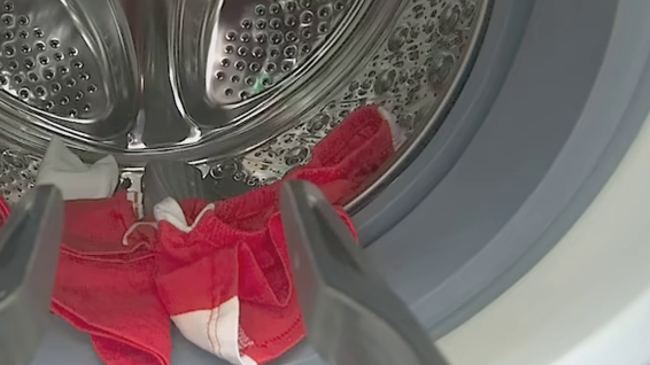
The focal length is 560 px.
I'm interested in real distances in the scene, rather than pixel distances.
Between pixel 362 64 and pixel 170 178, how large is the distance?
207mm

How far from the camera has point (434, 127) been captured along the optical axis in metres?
0.307

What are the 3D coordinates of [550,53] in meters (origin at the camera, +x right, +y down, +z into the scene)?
(0.082, -0.049, 0.236)

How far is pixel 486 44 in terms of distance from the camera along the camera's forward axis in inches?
10.78

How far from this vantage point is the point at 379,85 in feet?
1.696

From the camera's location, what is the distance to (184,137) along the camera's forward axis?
565 millimetres

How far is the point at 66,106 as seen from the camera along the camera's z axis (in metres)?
0.515

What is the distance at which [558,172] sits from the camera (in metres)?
0.237

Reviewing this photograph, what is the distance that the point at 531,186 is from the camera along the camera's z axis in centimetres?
24.2

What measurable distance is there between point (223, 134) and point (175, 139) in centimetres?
5.0

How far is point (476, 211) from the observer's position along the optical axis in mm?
266

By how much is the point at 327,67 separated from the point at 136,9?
0.646 feet

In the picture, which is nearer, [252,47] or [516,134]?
[516,134]

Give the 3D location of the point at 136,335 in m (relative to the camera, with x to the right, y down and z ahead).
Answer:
(-0.084, 0.071, 0.251)

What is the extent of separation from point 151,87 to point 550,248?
1.266 ft

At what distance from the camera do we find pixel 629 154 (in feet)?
0.800

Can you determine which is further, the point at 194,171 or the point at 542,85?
the point at 194,171

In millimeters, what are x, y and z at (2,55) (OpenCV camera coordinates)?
(-299, -120, 471)

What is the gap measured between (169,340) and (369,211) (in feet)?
0.410

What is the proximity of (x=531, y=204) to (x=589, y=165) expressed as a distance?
0.024 metres
